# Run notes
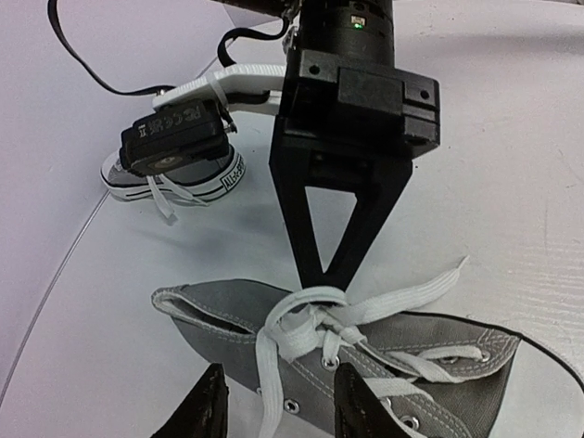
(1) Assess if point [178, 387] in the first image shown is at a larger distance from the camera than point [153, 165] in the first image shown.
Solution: yes
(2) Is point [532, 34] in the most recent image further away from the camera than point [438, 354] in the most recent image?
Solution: yes
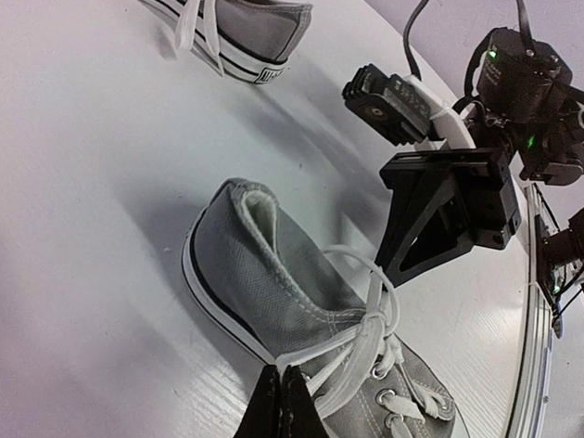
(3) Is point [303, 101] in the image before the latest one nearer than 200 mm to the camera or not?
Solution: yes
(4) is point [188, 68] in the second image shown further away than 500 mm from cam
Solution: no
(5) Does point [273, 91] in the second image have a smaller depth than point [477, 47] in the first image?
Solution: yes
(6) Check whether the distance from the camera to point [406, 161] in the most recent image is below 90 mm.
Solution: no
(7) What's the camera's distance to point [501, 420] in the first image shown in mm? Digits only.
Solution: 96
